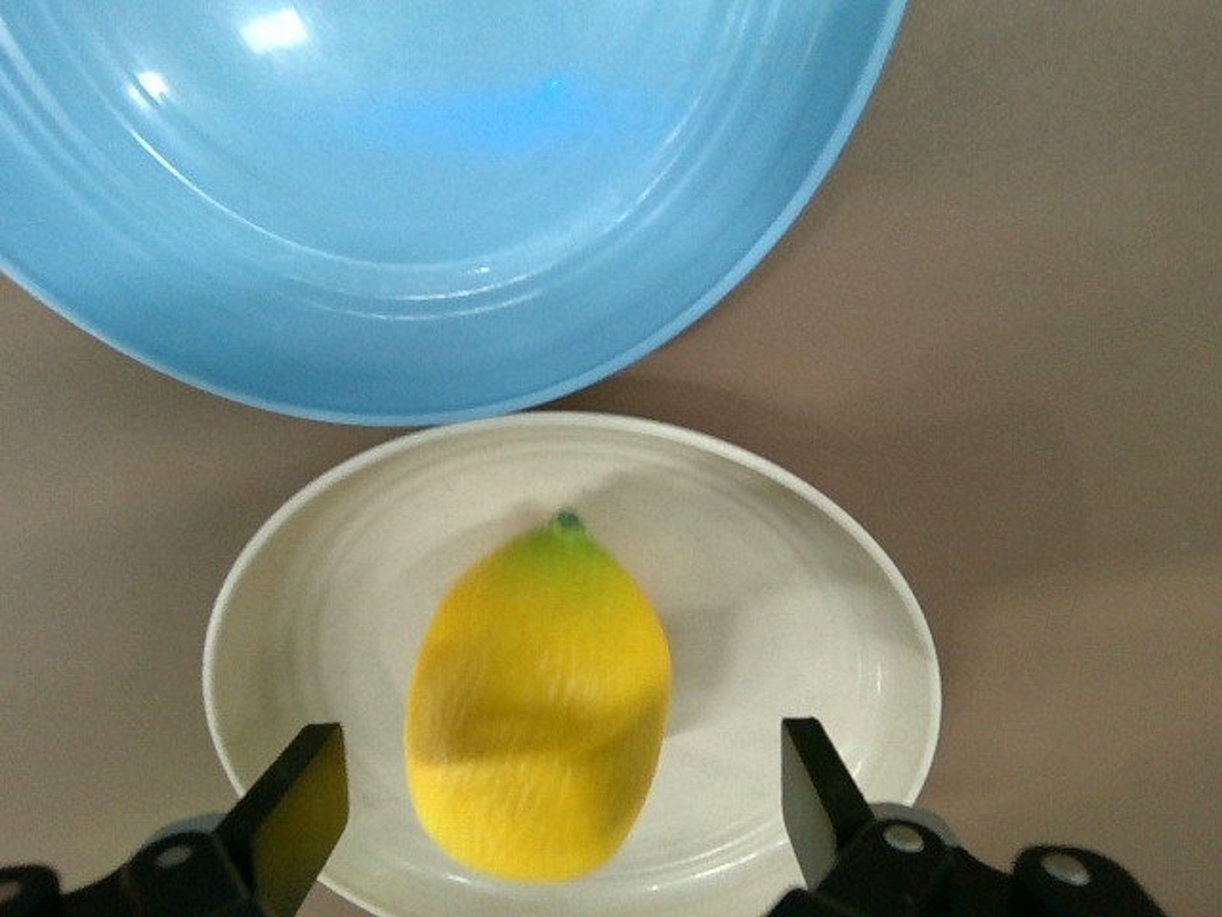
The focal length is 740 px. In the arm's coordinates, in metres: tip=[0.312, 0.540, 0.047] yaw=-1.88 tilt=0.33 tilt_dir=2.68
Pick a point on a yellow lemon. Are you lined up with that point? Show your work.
Yellow lemon: at (539, 709)
Where the gripper would land: (567, 730)
Offset right in the image ≈ -0.006 m
Offset up in the image ≈ 0.005 m
Image right, in the arm's axes = (cos(yaw), sin(yaw)) = (cos(-1.88), sin(-1.88)) = (-0.304, -0.953)
Image up, in the arm's axes = (-sin(yaw), cos(yaw)) = (0.953, -0.304)
Move = offset right × image right + offset up × image up = -0.006 × (-0.304, -0.953) + 0.005 × (0.953, -0.304) = (0.007, 0.004) m
Target = tip + move = (0.312, 0.540) + (0.007, 0.004) = (0.319, 0.544) m
Length of the move = √(0.007² + 0.004²) = 0.008 m
Lined up (within 0.02 m)? 0.008 < 0.02, so yes
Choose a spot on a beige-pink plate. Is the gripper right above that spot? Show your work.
Beige-pink plate: at (821, 595)
Where the gripper would land: (567, 730)
Offset right in the image ≈ 0.062 m
Offset up in the image ≈ 0.012 m
Image right, in the arm's axes = (cos(yaw), sin(yaw)) = (cos(-1.88), sin(-1.88)) = (-0.304, -0.953)
Image up, in the arm's axes = (-sin(yaw), cos(yaw)) = (0.953, -0.304)
Move = offset right × image right + offset up × image up = 0.062 × (-0.304, -0.953) + 0.012 × (0.953, -0.304) = (-0.007, -0.063) m
Target = tip + move = (0.312, 0.540) + (-0.007, -0.063) = (0.305, 0.477) m
Length of the move = √((-0.007)² + (-0.063)²) = 0.063 m
Lined up (within 0.02 m)? 0.063 ≥ 0.02, so no
